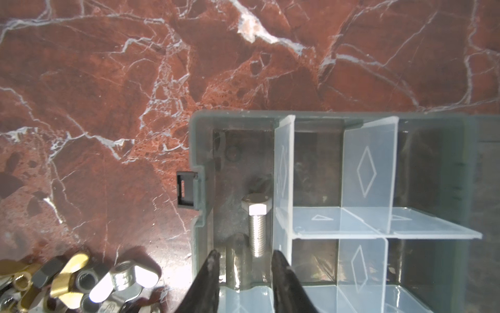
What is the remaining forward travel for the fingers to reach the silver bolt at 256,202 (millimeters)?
52

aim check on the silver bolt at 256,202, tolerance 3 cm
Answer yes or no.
yes

